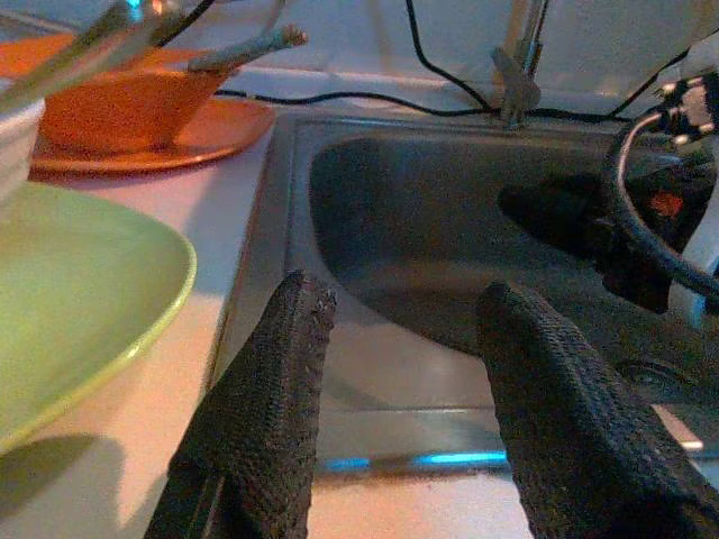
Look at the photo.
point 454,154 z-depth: 18.4 in
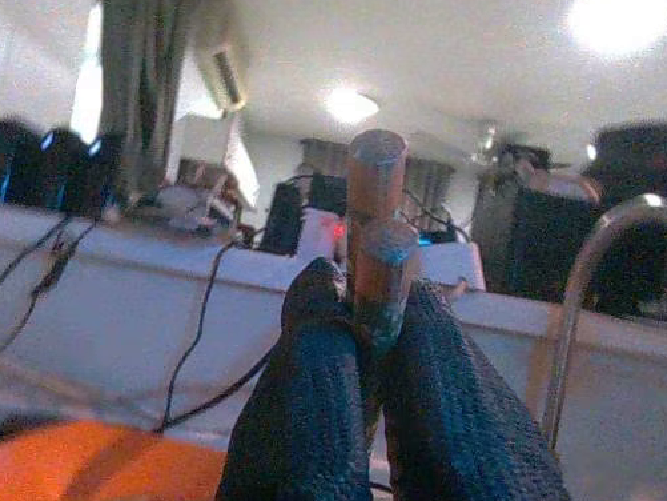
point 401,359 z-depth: 3.0 in
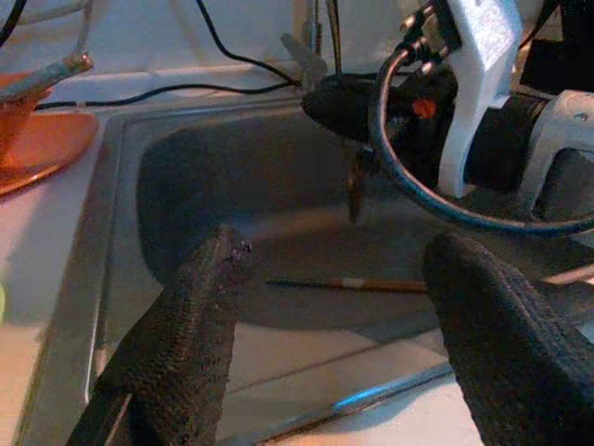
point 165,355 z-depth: 2.4 in
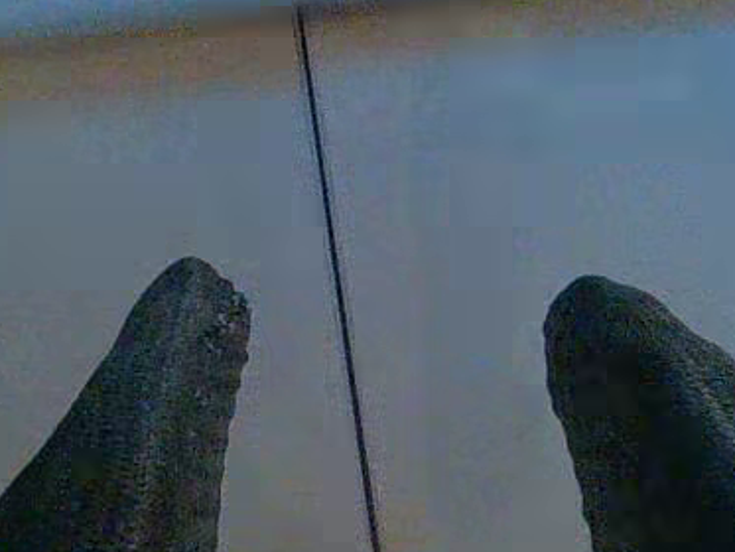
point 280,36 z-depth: 7.7 in
